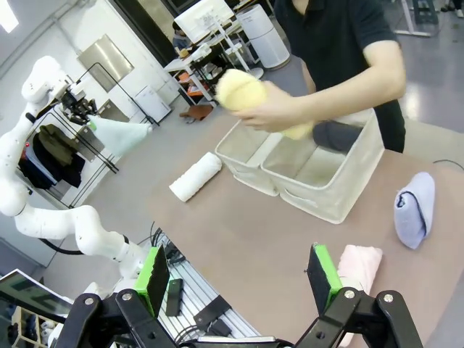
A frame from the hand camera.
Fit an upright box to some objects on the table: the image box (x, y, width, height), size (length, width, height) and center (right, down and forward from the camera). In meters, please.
blue rolled towel: [394, 172, 41, 77]; [0.183, 0.067, 0.181]; [0.388, 0.046, 0.440] m

